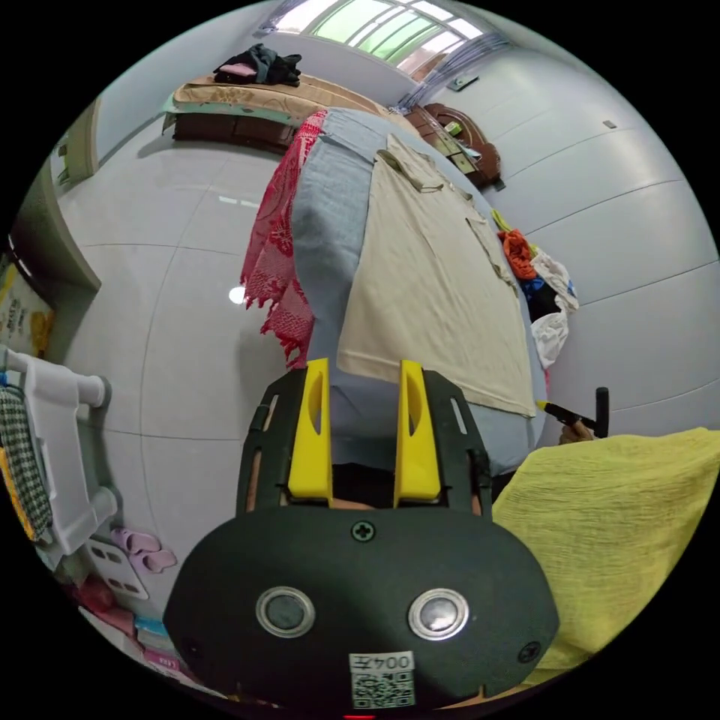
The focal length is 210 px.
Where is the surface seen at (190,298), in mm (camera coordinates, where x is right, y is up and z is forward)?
(-850, 341, 802)

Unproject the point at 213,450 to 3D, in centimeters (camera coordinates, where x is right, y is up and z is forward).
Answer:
(-68.1, -37.6, 77.3)

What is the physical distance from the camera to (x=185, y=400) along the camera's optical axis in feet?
2.437

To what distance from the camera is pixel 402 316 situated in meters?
0.256

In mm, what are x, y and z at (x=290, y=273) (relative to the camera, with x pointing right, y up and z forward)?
(-128, 166, 339)

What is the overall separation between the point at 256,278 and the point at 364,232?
0.263 m

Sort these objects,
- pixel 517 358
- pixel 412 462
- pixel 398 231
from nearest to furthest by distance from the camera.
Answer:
pixel 412 462, pixel 398 231, pixel 517 358

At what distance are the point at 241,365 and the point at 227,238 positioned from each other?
75.0 cm

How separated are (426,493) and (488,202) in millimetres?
2110

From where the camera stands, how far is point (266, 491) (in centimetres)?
5.9

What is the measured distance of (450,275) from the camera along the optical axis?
0.361m

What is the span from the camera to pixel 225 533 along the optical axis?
0.134 feet

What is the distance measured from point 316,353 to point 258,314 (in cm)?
85.7

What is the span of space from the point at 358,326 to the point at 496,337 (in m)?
0.384

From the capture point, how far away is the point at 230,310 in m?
0.915

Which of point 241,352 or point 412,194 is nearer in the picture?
point 412,194

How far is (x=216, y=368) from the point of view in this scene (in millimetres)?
846

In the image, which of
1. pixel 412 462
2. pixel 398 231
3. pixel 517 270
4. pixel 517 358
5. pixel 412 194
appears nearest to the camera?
pixel 412 462

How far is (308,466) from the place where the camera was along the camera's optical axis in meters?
0.067

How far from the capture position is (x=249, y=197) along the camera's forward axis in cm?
101.5

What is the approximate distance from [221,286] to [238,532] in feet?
3.922

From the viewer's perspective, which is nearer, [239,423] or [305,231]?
[305,231]
